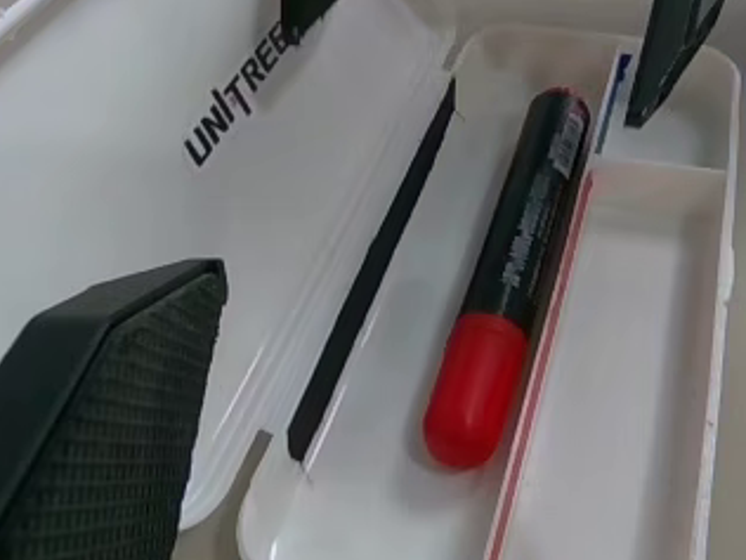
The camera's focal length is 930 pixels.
### In this picture, how far from the camera is the red cap? No need to be exact. Use a full sentence.
From where the picture was taken, the red cap is about 8 in away.

### Would the red marker make it through a 0.3 in-wide passage? Write 1 for yes and 0 for no.
0

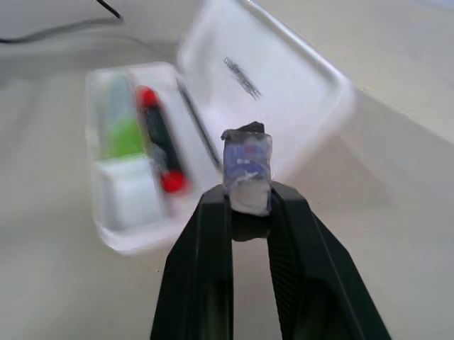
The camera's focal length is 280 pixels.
### In this picture, how far from the camera is the red cap located at 172,180? No need to be exact. Use a full sentence.
From where the picture was taken, the red cap located at 172,180 is about 8 in away.

